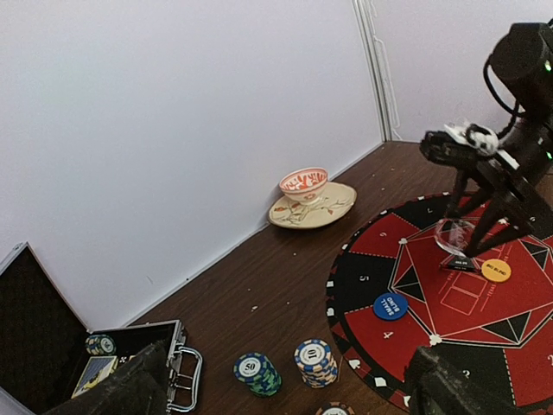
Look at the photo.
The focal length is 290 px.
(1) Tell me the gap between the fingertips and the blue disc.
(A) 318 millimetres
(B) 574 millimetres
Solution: (A) 318 millimetres
